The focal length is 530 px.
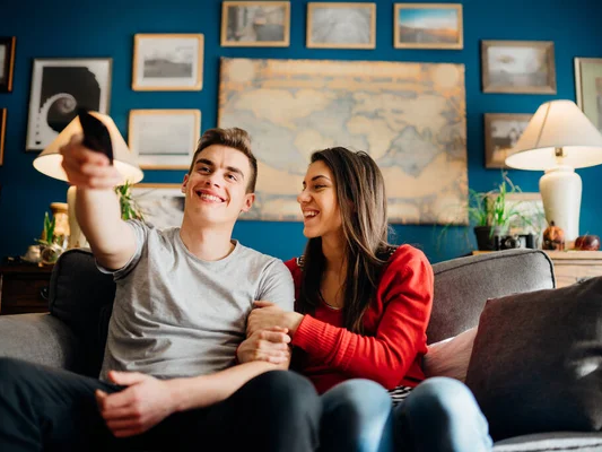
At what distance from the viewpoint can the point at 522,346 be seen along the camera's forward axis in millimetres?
1089

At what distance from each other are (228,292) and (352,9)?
2.28 m

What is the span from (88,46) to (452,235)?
7.75 ft

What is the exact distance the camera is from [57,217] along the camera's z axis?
2652mm

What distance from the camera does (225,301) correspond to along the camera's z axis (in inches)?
51.6

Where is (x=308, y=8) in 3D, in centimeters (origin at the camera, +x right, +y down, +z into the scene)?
(5, -125, 302)

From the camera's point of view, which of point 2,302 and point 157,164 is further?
point 157,164

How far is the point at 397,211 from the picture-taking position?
9.42 feet

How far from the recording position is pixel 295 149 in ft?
9.63

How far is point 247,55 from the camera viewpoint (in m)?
3.02

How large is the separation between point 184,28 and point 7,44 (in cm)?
106

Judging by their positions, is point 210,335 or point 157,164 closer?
point 210,335

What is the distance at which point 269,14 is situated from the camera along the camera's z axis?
304cm

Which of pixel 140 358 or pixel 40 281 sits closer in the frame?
pixel 140 358

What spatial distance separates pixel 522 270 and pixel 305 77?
1.83 m

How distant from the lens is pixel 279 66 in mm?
2998

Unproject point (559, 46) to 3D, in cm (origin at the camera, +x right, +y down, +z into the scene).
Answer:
(149, -103, 302)

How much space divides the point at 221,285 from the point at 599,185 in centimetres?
246

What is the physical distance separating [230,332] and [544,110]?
2.04m

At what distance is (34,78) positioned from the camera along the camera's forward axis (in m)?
3.07

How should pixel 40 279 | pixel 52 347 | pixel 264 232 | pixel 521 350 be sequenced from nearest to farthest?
pixel 521 350 < pixel 52 347 < pixel 40 279 < pixel 264 232

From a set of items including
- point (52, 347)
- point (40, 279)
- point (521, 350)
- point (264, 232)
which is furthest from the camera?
point (264, 232)

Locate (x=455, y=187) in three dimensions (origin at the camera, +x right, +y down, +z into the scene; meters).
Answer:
(0.85, -0.21, 2.88)
